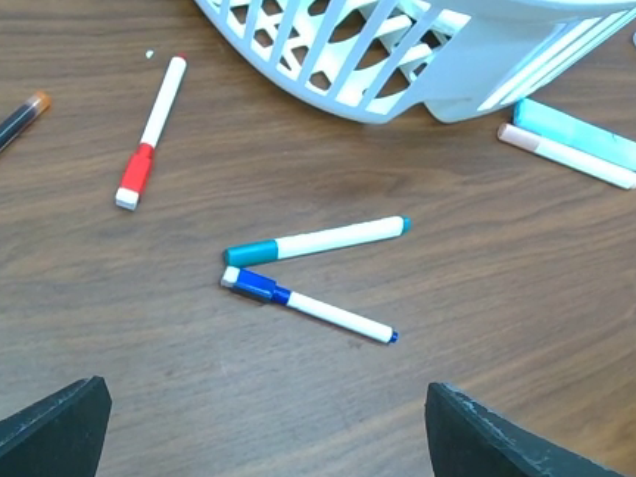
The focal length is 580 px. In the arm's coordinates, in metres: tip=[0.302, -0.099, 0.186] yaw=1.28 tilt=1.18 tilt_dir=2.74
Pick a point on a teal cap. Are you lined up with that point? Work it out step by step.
Teal cap: pixel (253, 251)
Going straight down, the gripper lands at: (198, 444)
Offset right in the picture ≈ 0.025 m
Offset up in the picture ≈ 0.109 m
Picture right, in the arm's axes = (cos(yaw), sin(yaw)) = (cos(1.28), sin(1.28)) = (0.287, 0.958)
Picture up, in the arm's axes = (-sin(yaw), cos(yaw)) = (-0.958, 0.287)
Move = offset right × picture right + offset up × picture up = 0.025 × (0.287, 0.958) + 0.109 × (-0.958, 0.287) = (-0.097, 0.055) m
Target = tip + move = (0.302, -0.099) + (-0.097, 0.055) = (0.205, -0.044) m
Length of the move = √((-0.097)² + 0.055²) = 0.112 m
Lined up (within 0.02 m)? 0.112 ≥ 0.02, so no
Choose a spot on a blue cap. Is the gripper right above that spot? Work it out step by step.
Blue cap: pixel (259, 287)
Going straight down, the gripper lands at: (198, 444)
Offset right in the picture ≈ 0.029 m
Offset up in the picture ≈ 0.087 m
Picture right, in the arm's axes = (cos(yaw), sin(yaw)) = (cos(1.28), sin(1.28)) = (0.287, 0.958)
Picture up, in the arm's axes = (-sin(yaw), cos(yaw)) = (-0.958, 0.287)
Move = offset right × picture right + offset up × picture up = 0.029 × (0.287, 0.958) + 0.087 × (-0.958, 0.287) = (-0.075, 0.053) m
Target = tip + move = (0.302, -0.099) + (-0.075, 0.053) = (0.227, -0.046) m
Length of the move = √((-0.075)² + 0.053²) = 0.092 m
Lined up (within 0.02 m)? 0.092 ≥ 0.02, so no
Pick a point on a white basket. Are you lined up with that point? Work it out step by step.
White basket: pixel (405, 44)
Going straight down, the gripper lands at: (198, 444)
Offset right in the picture ≈ 0.089 m
Offset up in the picture ≈ 0.199 m
Picture right, in the arm's axes = (cos(yaw), sin(yaw)) = (cos(1.28), sin(1.28)) = (0.287, 0.958)
Picture up, in the arm's axes = (-sin(yaw), cos(yaw)) = (-0.958, 0.287)
Move = offset right × picture right + offset up × picture up = 0.089 × (0.287, 0.958) + 0.199 × (-0.958, 0.287) = (-0.165, 0.142) m
Target = tip + move = (0.302, -0.099) + (-0.165, 0.142) = (0.137, 0.043) m
Length of the move = √((-0.165)² + 0.142²) = 0.218 m
Lined up (within 0.02 m)? 0.218 ≥ 0.02, so no
